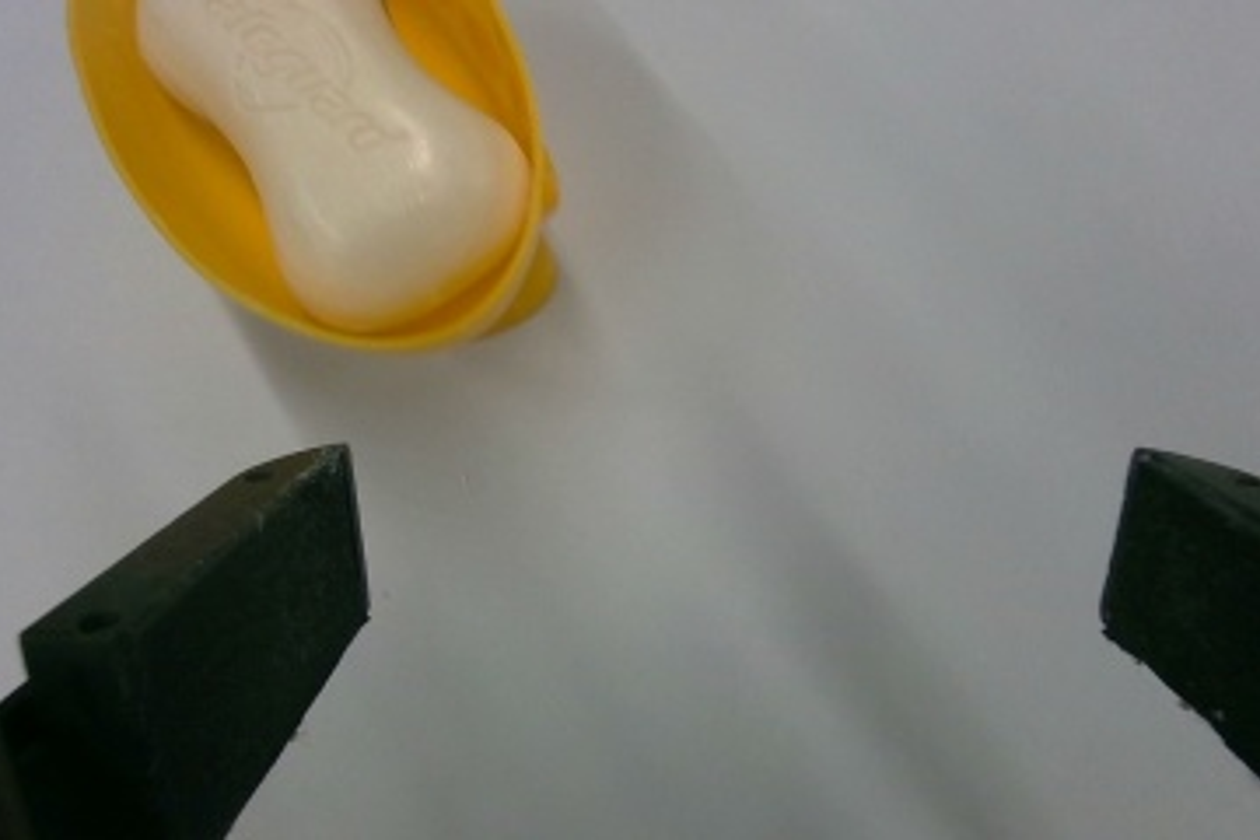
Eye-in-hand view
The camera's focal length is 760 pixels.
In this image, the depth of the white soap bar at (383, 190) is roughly 0.131 m.
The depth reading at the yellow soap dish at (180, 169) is 0.142 m.
